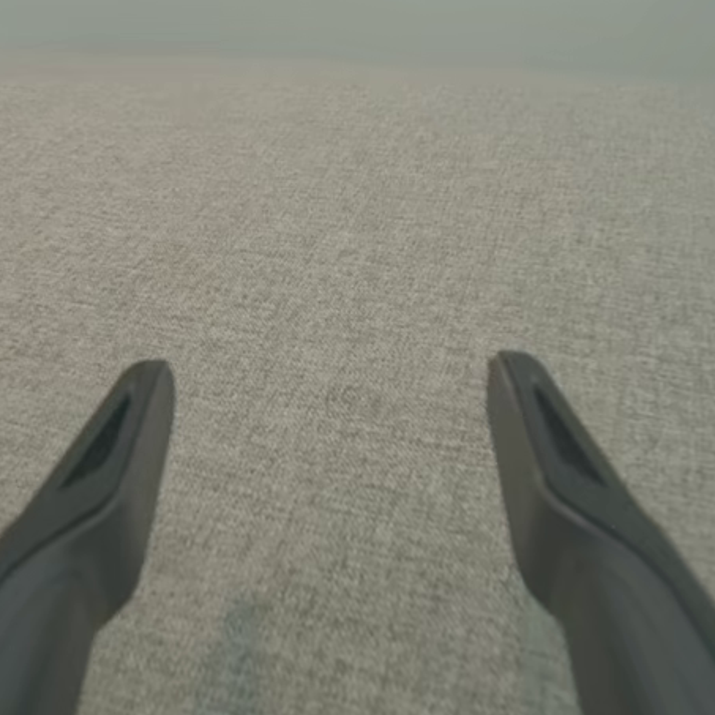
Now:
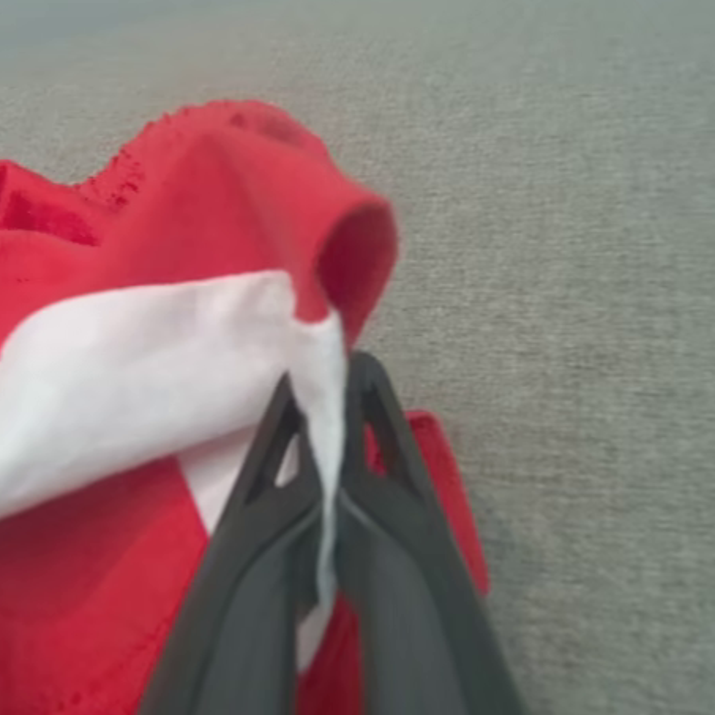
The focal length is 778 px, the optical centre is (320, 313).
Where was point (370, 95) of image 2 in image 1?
[367, 120]
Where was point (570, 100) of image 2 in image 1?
[544, 150]
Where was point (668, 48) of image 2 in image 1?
[638, 126]
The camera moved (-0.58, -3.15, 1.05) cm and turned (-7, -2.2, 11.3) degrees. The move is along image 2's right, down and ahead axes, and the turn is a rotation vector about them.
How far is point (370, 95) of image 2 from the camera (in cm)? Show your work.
In image 1: (367, 120)
Lens distortion: small
With the camera's turn undone = (367, 120) rotated by (7, 2.2, -11.3) degrees = (349, 7)
Disparity in y = 7 - 95 = -88 px
Pixels from centre = 7 - 313 = -306 px
Depth = (focal length * move down - pixels from centre * move ahead) / disparity = (778 * (-3.15) - (-306) * 1.05) / (-88) = (-2450.7 - (-321.3)) / (-88) = -2129.4 / (-88) = 24.2 cm
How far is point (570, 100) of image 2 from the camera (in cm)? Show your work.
In image 1: (544, 150)
Lens distortion: small
With the camera's turn undone = (544, 150) rotated by (7, 2.2, -11.3) degrees = (538, -1)
Disparity in y = -1 - 100 = -101 px
Pixels from centre = -1 - 313 = -314 px
Depth = (focal length * move down - pixels from centre * move ahead) / disparity = (778 * (-3.15) - (-314) * 1.05) / (-101) = (-2450.7 - (-329.7)) / (-101) = -2121 / (-101) = 21.0 cm
